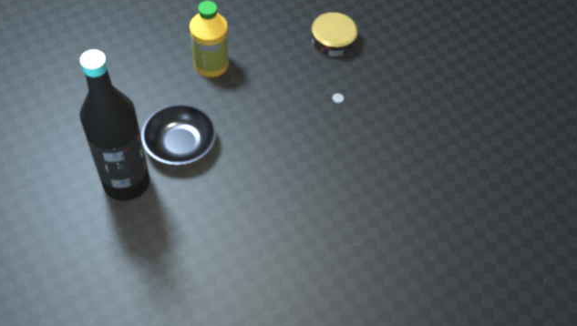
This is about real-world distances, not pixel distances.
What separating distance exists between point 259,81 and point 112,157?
1.152ft

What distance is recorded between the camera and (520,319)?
1077 mm

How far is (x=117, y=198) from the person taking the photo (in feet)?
3.76

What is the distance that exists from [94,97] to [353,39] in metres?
0.54

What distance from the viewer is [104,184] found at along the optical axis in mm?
1125

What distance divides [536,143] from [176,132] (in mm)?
629

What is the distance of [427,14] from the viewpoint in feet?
4.61

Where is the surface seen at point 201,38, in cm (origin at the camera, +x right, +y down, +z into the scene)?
(-14.5, -20.9, 121.0)

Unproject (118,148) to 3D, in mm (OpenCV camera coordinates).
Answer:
(-241, -20, 1028)

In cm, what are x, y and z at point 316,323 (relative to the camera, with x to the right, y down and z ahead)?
(4.2, 23.8, 105.8)

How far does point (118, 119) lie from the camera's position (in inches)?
38.90

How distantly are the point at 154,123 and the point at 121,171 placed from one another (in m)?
0.16

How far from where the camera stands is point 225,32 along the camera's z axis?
1.22 metres

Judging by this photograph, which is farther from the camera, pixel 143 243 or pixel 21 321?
pixel 143 243

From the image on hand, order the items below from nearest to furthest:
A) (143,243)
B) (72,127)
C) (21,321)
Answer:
(21,321) → (143,243) → (72,127)

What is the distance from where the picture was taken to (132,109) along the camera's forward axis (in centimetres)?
101.1

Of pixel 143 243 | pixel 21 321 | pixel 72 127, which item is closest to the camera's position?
pixel 21 321

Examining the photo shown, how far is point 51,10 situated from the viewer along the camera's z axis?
135.8 centimetres

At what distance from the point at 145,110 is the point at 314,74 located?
310 millimetres

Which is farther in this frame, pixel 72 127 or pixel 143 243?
pixel 72 127

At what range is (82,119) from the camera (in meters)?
1.00

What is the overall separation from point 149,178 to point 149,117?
107mm
